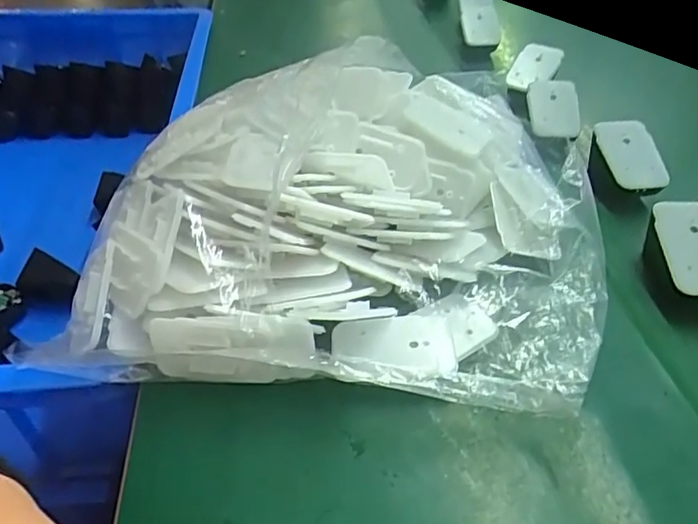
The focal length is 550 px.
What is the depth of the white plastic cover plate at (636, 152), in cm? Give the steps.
Edges: (614, 121), (650, 193)
Physical size ≈ 6.2 cm
Size in pixels = sqrt((650 - 614)^2 + (193 - 121)^2) = 80 px
Depth = focal length * physical size / size in pixels = 550 * 6.2 / 80 = 42.6 cm
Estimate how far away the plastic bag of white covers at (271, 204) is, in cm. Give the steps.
Edges: (7, 350), (583, 395)
Physical size ≈ 37.9 cm
Size in pixels = sqrt((583 - 7)^2 + (395 - 350)^2) = 578 px
Depth = focal length * physical size / size in pixels = 550 * 37.9 / 578 = 36.1 cm
